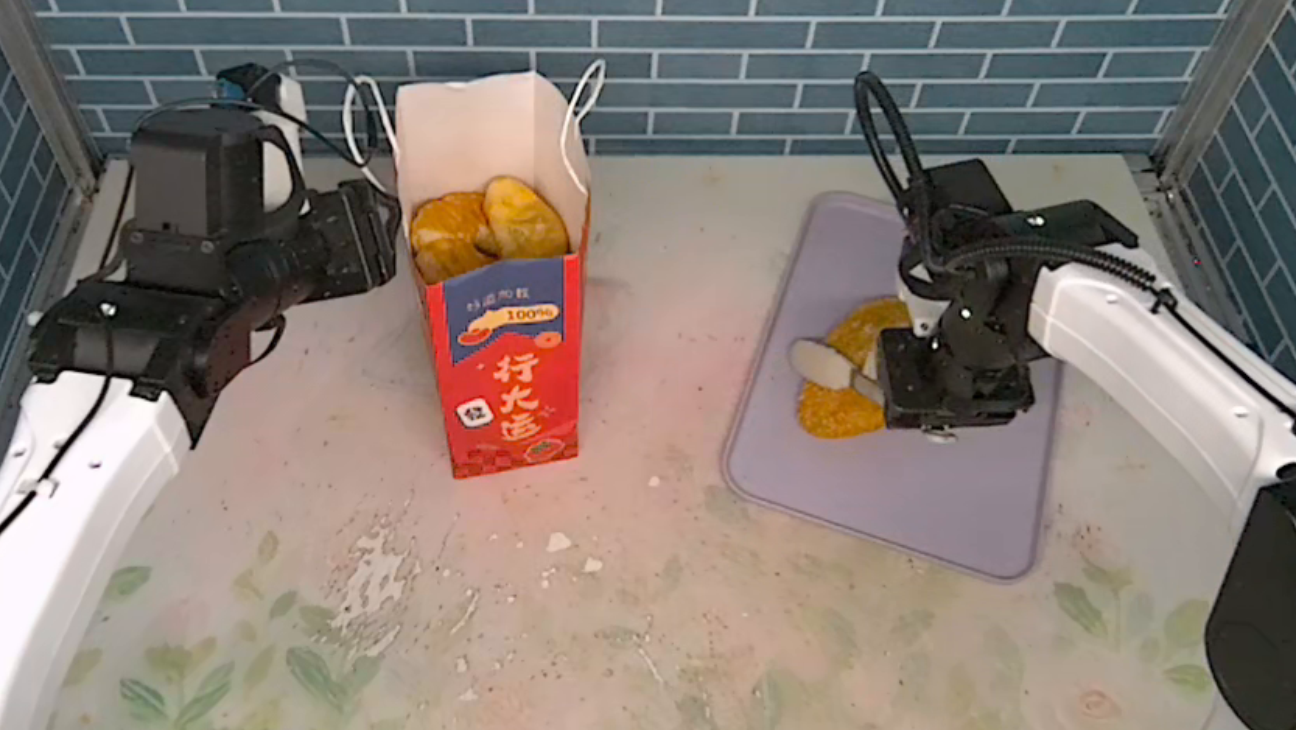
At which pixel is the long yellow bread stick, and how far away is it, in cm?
(517, 223), 98.7 cm
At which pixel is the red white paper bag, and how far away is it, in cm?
(489, 178), 102.8 cm
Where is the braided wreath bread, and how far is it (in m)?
(444, 246), 0.968 m
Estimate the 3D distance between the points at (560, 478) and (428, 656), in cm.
18.5
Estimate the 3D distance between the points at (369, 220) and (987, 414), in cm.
45.2
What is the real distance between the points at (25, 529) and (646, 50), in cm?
83.6
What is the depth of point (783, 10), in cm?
114.0
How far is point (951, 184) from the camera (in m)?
0.749
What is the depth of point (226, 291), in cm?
58.8
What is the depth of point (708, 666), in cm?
89.2
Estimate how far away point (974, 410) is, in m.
0.805
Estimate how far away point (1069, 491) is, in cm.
98.3
